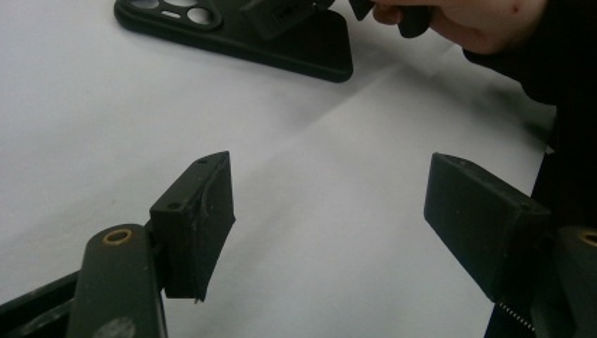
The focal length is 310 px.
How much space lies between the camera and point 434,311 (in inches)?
6.67

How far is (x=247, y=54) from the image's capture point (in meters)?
0.208

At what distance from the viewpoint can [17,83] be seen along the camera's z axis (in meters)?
0.154

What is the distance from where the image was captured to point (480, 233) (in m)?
0.079

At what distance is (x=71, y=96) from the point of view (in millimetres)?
160

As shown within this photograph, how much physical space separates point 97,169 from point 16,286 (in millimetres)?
55

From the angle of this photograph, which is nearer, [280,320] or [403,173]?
[280,320]

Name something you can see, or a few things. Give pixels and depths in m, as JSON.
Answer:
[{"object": "case", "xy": [282, 48], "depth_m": 0.216}]

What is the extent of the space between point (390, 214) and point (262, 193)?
0.269 feet

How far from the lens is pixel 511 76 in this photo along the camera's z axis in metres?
0.260

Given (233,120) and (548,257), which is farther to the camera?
(233,120)

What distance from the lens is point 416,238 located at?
0.620 ft

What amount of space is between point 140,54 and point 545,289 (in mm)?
216

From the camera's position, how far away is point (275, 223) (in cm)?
16.3

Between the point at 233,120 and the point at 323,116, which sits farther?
the point at 323,116

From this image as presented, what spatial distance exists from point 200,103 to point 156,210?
132mm

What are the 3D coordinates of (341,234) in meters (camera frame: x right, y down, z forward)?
(0.024, 0.037, 0.173)

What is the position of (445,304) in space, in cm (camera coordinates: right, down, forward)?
(8.4, 7.8, 17.4)
